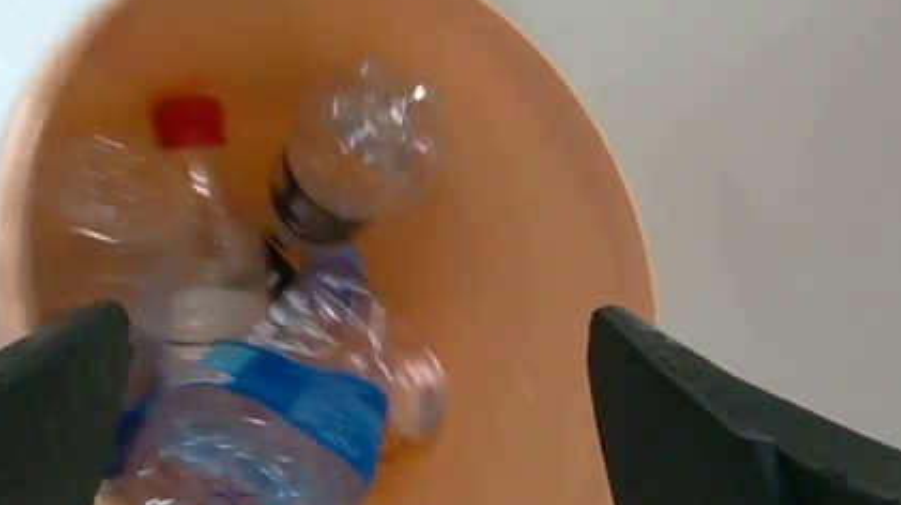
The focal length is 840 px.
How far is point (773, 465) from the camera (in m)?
0.080
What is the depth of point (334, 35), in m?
0.339
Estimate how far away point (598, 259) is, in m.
0.337
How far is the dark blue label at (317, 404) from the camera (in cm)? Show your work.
Real span ≈ 7.5 cm
Edge pixels: (212, 347), (381, 439)
Span in pixels = sqrt((381 - 212)^2 + (439 - 347)^2) = 192 px
Distance from the camera = focal length * real span / span in pixels = 840 * 7.5 / 192 = 32.8 cm
